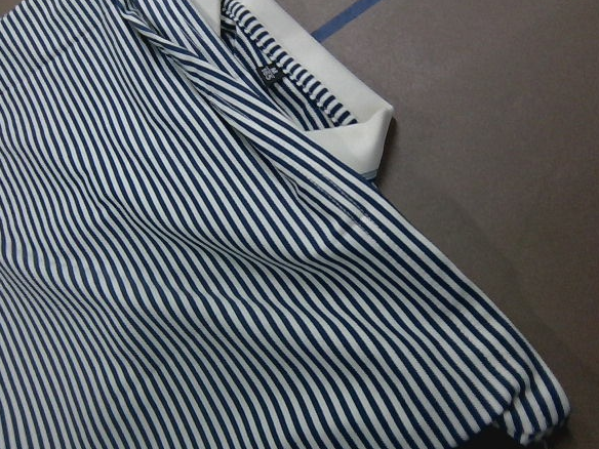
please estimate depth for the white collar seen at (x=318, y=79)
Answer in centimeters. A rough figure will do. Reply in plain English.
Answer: 29 cm or so.
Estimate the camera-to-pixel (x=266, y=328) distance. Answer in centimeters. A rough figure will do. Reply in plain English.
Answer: Its depth is about 26 cm.
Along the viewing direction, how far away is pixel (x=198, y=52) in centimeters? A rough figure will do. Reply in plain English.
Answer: Roughly 31 cm.
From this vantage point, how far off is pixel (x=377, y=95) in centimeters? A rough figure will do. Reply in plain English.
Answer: It's 28 cm away.
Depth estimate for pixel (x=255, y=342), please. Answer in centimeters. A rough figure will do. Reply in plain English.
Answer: About 26 cm from the camera.
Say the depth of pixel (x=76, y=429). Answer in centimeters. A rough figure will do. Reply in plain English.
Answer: Maybe 28 cm.
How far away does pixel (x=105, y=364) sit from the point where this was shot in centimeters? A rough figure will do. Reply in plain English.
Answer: 28 cm or so.
